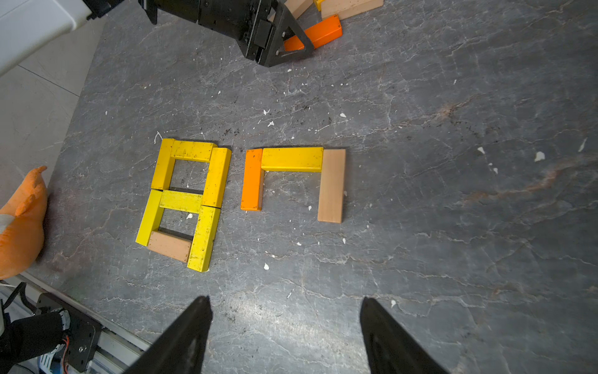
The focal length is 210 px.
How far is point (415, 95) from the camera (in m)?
0.271
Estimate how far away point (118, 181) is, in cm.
43.5
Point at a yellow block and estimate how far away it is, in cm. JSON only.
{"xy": [302, 159], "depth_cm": 29.1}
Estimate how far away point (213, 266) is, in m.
0.318
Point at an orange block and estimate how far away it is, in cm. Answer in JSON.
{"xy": [254, 173], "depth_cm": 31.2}
